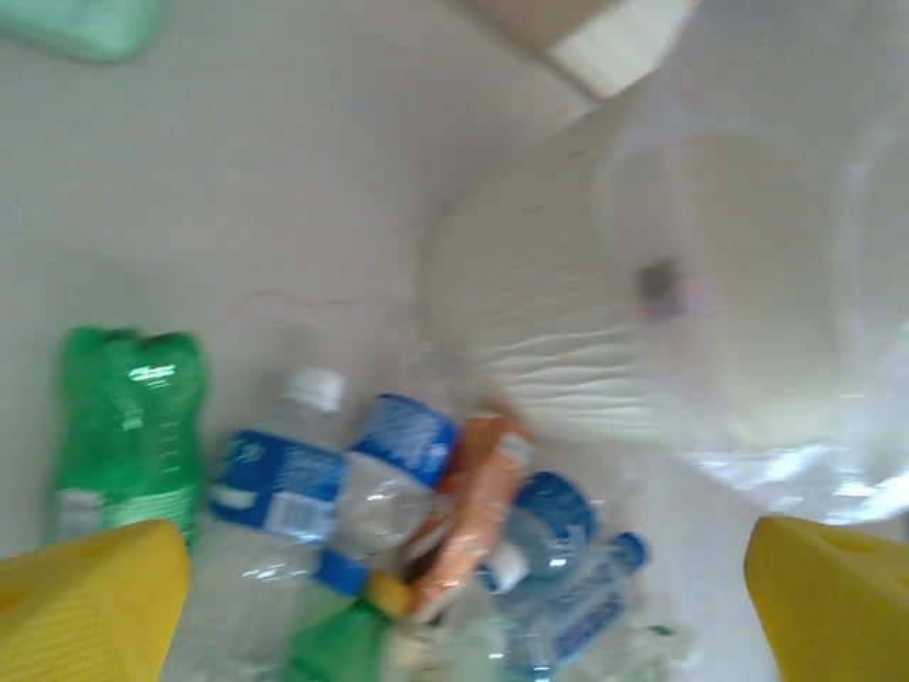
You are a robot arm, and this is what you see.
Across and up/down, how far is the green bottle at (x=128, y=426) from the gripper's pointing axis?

14.1cm to the left and 6.3cm down.

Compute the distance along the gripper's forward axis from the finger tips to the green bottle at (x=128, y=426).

Approx. 12.5cm.

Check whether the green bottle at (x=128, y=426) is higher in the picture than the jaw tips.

Yes.

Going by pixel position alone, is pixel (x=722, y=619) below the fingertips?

Yes.

